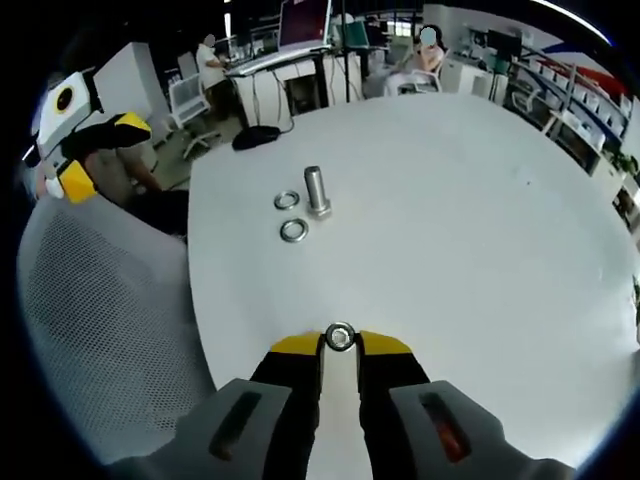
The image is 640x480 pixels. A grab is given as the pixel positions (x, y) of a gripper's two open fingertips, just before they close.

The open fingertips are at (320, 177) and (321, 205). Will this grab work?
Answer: Yes

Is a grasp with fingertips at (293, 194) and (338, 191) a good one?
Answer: Yes

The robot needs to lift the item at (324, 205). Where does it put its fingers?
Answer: [[295, 201], [335, 182]]

